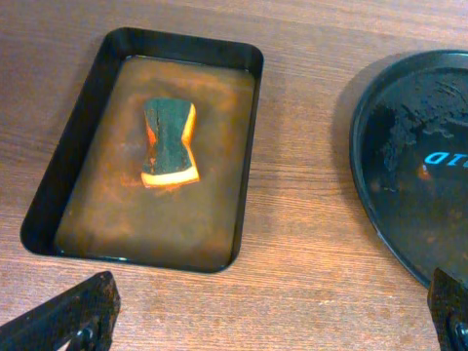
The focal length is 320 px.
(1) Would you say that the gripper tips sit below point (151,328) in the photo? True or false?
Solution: false
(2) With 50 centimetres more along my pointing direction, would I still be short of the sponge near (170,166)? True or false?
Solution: false
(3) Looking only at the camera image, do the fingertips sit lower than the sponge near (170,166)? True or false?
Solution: true
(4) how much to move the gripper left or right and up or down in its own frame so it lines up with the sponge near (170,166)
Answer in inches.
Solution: left by 4.1, down by 2.2
